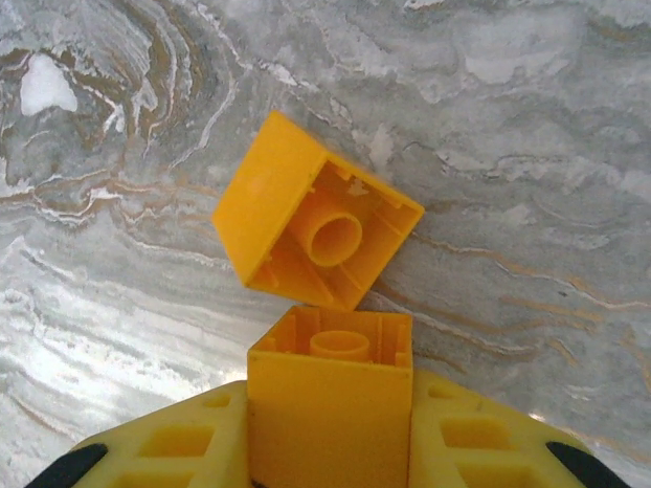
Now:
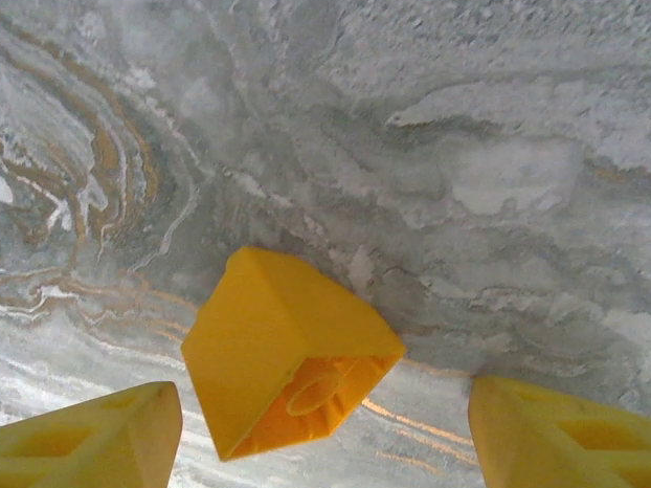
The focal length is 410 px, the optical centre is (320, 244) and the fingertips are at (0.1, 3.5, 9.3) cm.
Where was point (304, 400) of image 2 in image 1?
[323, 243]
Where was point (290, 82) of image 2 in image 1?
out of view
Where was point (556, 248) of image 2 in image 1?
[567, 111]
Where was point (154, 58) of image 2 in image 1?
out of view
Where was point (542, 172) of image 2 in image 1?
[549, 37]
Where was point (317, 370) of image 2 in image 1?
[337, 200]
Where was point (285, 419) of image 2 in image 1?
[304, 264]
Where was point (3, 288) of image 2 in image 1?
[58, 193]
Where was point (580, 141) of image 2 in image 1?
[583, 5]
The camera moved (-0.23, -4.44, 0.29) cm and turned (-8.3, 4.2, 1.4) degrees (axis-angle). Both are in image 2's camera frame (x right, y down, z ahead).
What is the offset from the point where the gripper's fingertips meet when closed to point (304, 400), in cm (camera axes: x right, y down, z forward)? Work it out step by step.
Match in image 1: (323, 243)
Lens distortion: small
Corrected for the turn = (323, 243) rotated by (8.3, -4.2, -1.4) degrees = (292, 183)
Parallax in y = 183 - 400 = -217 px
Pixels from centre = 183 - 244 = -61 px
Depth = (focal length * move down - pixels from centre * move ahead) / parallax = (410 * (-4.44) - (-61) * 0.29) / (-217) = (-1820.4 - (-17.69)) / (-217) = -1802.71 / (-217) = 8.3 cm
Right of the camera = (x - centre x) * depth / focal length = (304 - 320) * 8.3 / 410 = -0.3 cm
Down from the camera = (y - centre y) * depth / focal length = (400 - 244) * 8.3 / 410 = 3.2 cm
From the fingertips = (right, down, depth) - fingertips = (-0.3, 3.2, 8.3) - (0.1, 3.5, 9.3) = (-0.4, -0.3, -1.0) cm
Between the fingers? yes
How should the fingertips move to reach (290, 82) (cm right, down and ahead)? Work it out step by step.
Match in image 1: out of view, so can't triangulate
Depth ~ 8.6 cm
Right of the camera = (x - centre x) * depth / focal length = (290 - 320) * 8.6 / 410 = -0.6 cm
Down from the camera = (y - centre y) * depth / focal length = (82 - 244) * 8.6 / 410 = -3.4 cm
From the fingertips = (right, down, depth) - fingertips = (-0.6, -3.4, 8.6) - (0.1, 3.5, 9.3) = (-0.7, -6.9, -0.7) cm
Between the fingers? no
